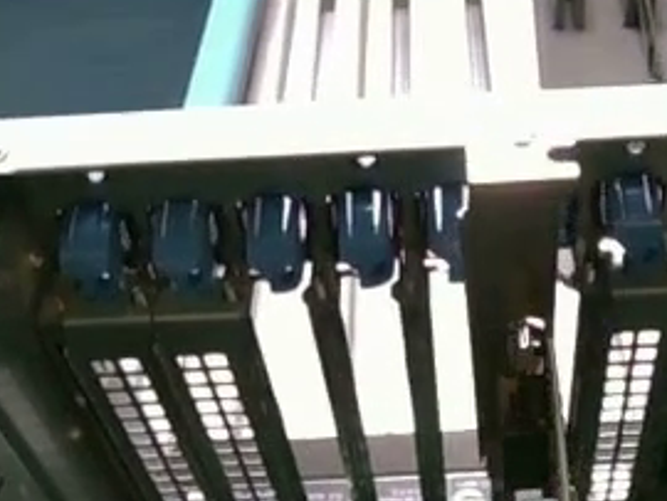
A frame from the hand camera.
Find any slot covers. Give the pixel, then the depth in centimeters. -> 208,410, 25 centimeters
